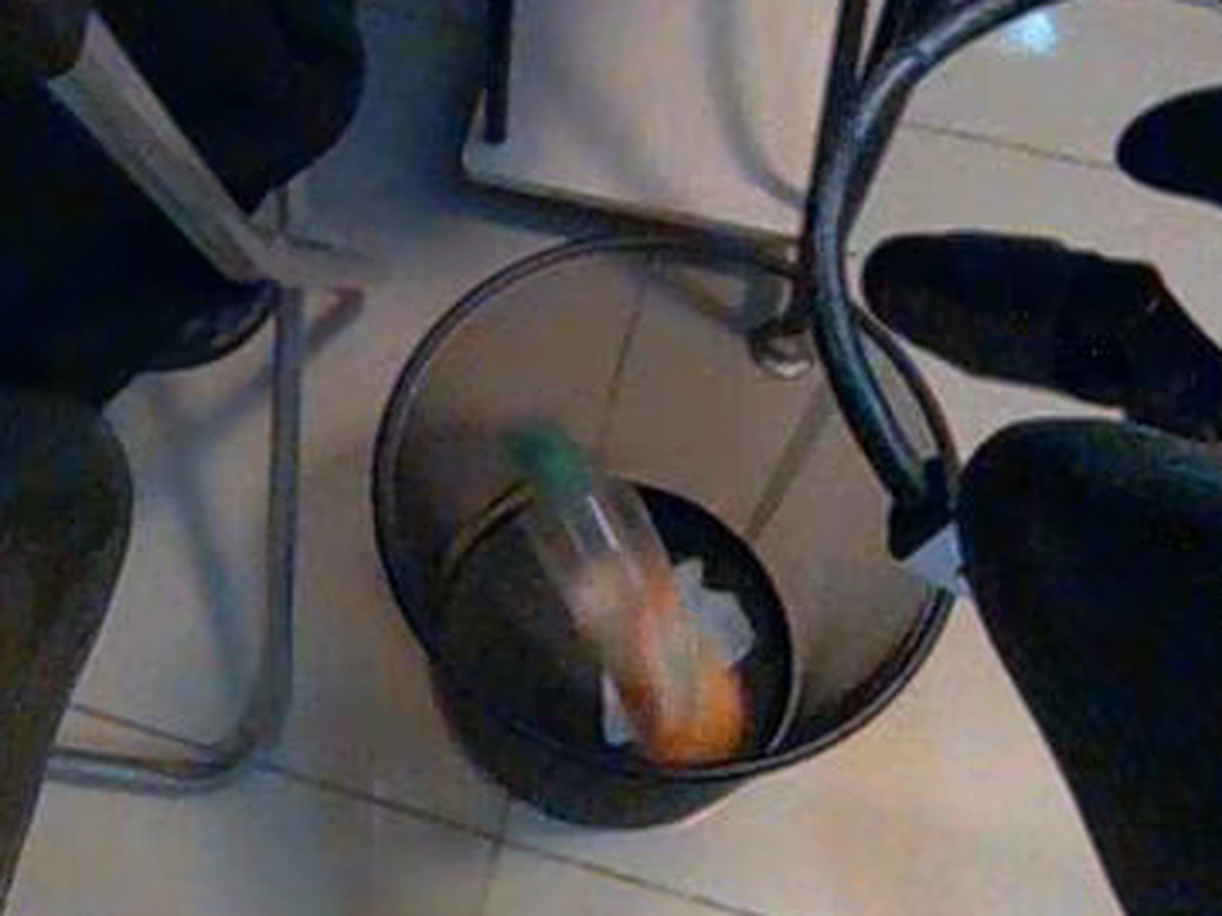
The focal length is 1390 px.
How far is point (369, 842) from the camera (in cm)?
74.2
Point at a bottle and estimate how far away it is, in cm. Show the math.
Pixel: (590, 529)
Edges: (574, 619), (667, 570)
Apparent size = √((667 − 574)² + (619 − 570)²) = 105 px
Physical size ≈ 5.6 cm
Distance = focal length × physical size / apparent size = 1390 × 5.6 / 105 = 74.1 cm
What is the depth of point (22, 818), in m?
0.088
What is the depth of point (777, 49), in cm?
91.1
